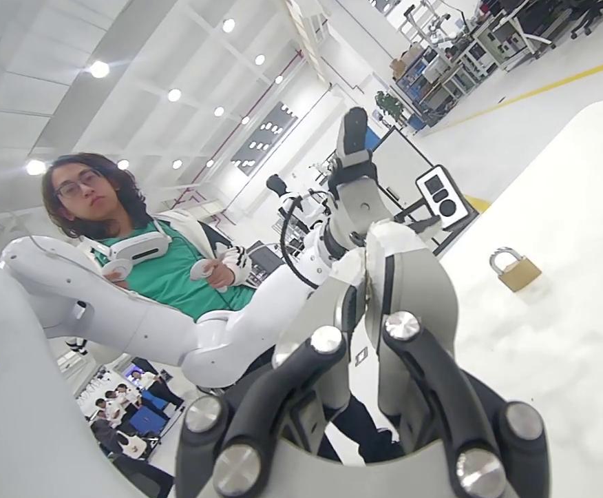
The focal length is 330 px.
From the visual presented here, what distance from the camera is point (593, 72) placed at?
2.30 meters

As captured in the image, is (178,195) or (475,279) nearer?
(475,279)

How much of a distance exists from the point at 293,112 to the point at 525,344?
254.49 inches

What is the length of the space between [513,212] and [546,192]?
0.206 feet

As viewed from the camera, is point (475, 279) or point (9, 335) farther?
point (475, 279)

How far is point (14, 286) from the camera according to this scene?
0.39m

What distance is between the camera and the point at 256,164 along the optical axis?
257.44 inches

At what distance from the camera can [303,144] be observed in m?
5.94

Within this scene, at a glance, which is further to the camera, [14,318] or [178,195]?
[178,195]

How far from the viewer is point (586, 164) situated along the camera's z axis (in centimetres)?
44.2

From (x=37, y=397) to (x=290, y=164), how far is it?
5935 millimetres

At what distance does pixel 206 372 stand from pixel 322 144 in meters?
5.74

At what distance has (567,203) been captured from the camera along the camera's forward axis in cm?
42.8

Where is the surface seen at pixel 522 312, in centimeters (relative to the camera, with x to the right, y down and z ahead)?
(27.4, 7.8, 37.2)

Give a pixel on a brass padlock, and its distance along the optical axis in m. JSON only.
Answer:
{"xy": [517, 273], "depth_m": 0.398}

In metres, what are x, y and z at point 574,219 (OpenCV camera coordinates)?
(0.370, -0.041, 0.393)

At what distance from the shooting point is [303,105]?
6.14 m

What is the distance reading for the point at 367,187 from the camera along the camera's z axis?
1.007 ft
